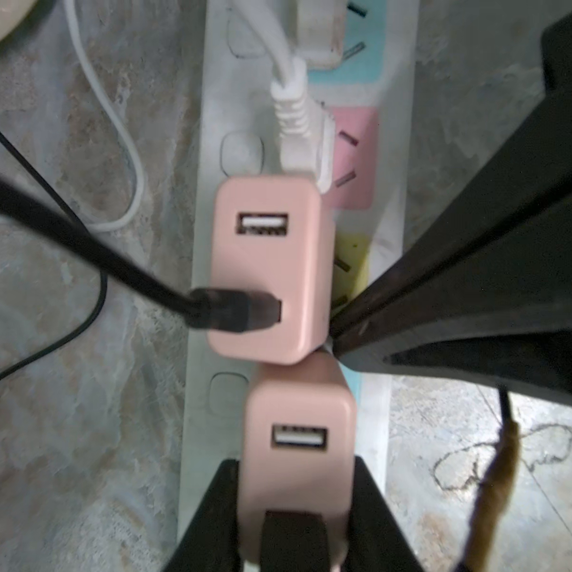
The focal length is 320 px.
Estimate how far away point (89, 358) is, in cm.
15.8
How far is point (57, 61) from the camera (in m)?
0.154
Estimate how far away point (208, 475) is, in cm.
15.1
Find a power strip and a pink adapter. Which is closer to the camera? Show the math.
Power strip: at (368, 90), depth ≈ 11.9 cm
Pink adapter: at (272, 251), depth ≈ 7.4 cm
Depths: 7.4 < 11.9
Closer: pink adapter
